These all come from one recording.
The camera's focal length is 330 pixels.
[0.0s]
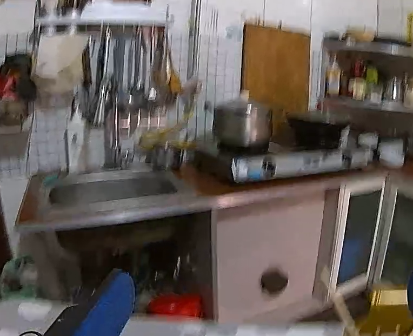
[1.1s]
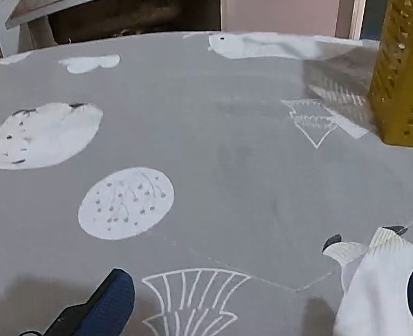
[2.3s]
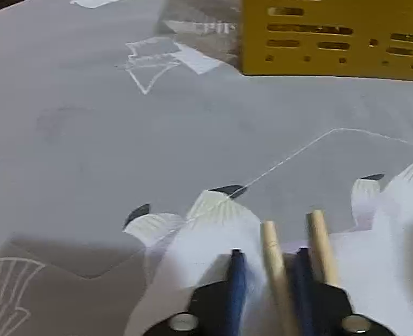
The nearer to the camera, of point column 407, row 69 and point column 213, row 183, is point column 213, row 183.
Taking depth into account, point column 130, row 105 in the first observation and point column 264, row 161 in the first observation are 0.60 m apart.
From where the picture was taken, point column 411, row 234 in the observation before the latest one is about 0.17 m away.
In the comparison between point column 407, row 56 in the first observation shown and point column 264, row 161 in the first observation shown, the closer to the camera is point column 264, row 161 in the first observation shown.
